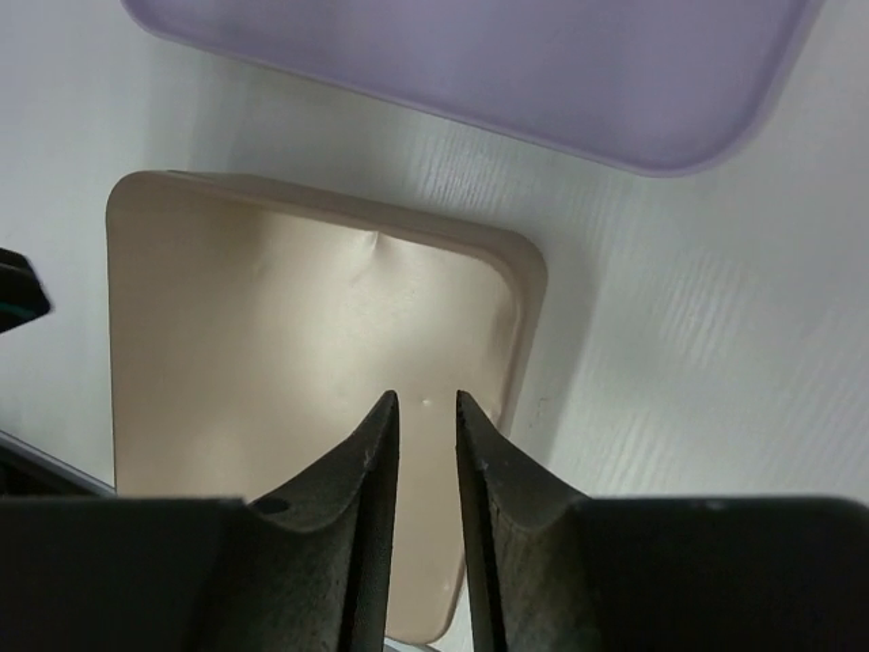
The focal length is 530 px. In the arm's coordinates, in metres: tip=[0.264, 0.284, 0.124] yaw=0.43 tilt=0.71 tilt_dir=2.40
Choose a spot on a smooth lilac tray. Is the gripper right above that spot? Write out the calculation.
Smooth lilac tray: at (649, 87)
Spot straight below the gripper: (467, 357)
Offset right in the image ≈ 0.059 m
Offset up in the image ≈ 0.100 m
Image right, in the arm's axes = (cos(yaw), sin(yaw)) = (cos(0.43), sin(0.43)) = (0.909, 0.417)
Image up, in the arm's axes = (-sin(yaw), cos(yaw)) = (-0.417, 0.909)
Move = offset right × image right + offset up × image up = 0.059 × (0.909, 0.417) + 0.100 × (-0.417, 0.909) = (0.012, 0.116) m
Goal = tip + move = (0.264, 0.284) + (0.012, 0.116) = (0.276, 0.400) m
Length of the move = √(0.012² + 0.116²) = 0.117 m
Lined up (within 0.02 m)? 0.117 ≥ 0.02, so no
